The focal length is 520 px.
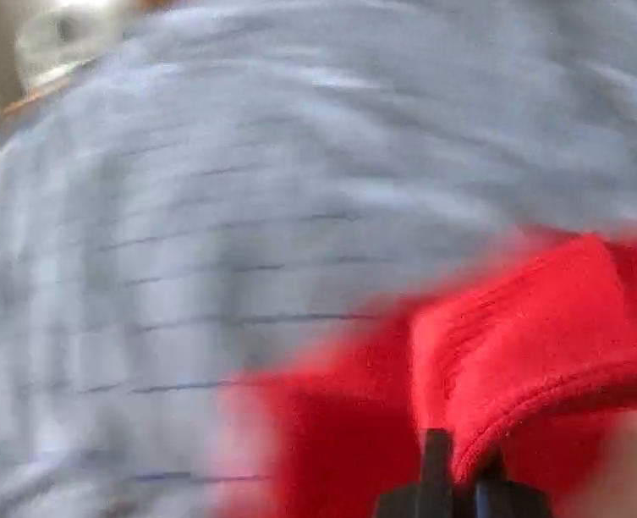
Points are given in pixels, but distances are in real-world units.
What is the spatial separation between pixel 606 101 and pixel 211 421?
46.2cm

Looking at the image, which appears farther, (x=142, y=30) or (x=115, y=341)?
(x=142, y=30)

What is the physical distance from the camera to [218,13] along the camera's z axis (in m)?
1.171

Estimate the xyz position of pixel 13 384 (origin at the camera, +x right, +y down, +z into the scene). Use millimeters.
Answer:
(-235, 83, 336)

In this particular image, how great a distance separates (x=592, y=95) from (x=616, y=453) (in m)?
0.409

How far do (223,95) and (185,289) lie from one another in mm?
422

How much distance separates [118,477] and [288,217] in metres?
0.227

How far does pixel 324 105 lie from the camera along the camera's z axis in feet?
1.864

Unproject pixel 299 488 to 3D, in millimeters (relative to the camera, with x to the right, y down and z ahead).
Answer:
(-11, 95, 205)

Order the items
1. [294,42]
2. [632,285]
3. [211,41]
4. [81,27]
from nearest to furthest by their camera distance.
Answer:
[632,285], [294,42], [211,41], [81,27]

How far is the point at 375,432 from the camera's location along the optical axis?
0.723 ft

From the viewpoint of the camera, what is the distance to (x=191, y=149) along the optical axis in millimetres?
567

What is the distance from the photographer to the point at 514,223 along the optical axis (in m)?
0.324

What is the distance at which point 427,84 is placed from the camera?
567 mm

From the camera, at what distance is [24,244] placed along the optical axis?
0.499 m

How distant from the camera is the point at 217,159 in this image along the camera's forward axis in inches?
20.65

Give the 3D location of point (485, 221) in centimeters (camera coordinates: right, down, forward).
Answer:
(11.0, -2.6, 33.4)

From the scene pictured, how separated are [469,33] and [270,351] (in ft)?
2.025

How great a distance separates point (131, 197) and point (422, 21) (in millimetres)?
568

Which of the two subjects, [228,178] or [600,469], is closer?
[600,469]

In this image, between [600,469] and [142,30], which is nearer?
[600,469]

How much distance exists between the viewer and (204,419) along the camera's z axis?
0.876 feet

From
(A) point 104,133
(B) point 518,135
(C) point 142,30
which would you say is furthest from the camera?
(C) point 142,30
